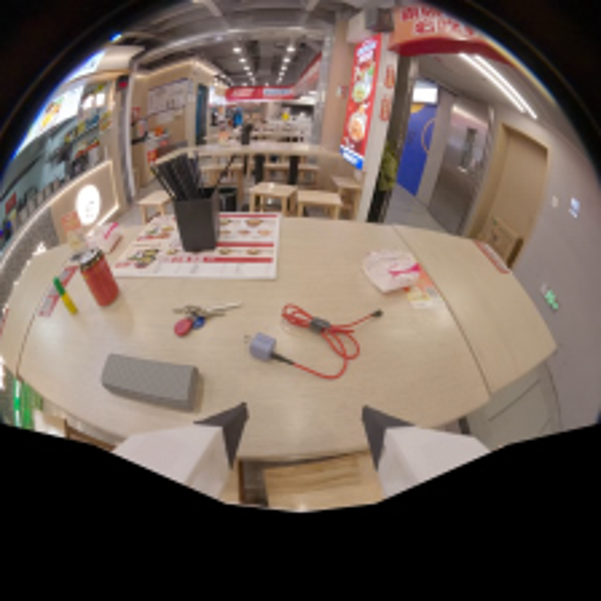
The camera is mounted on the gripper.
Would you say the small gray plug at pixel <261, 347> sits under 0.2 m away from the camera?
no

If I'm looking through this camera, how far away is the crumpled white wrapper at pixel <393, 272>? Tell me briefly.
0.430 m from the camera.

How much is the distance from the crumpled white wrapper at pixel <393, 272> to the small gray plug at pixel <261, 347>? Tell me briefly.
Roughly 0.289 m in a straight line.

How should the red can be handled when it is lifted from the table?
Grip gently and keep upright

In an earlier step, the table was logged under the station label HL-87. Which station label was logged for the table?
HL-87

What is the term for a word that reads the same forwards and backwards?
A palindrome

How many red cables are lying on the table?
There is one red cable on the table.

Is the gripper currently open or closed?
Open

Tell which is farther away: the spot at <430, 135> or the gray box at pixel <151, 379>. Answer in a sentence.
That would be the spot at <430, 135>.

